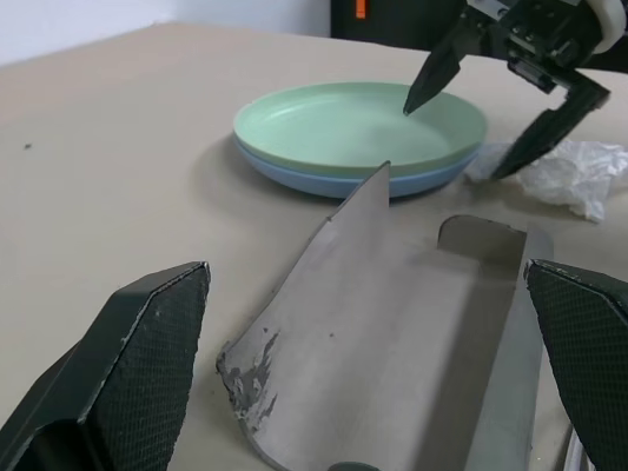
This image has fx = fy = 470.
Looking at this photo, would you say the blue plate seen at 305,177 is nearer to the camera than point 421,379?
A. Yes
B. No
B
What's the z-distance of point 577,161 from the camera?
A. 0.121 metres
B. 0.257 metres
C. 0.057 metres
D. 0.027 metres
B
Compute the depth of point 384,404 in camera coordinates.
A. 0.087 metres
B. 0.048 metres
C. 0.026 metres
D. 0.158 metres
D
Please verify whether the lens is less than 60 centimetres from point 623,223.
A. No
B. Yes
B
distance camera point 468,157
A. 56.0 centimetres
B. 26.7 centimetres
B
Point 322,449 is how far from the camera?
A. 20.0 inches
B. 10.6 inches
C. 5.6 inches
C
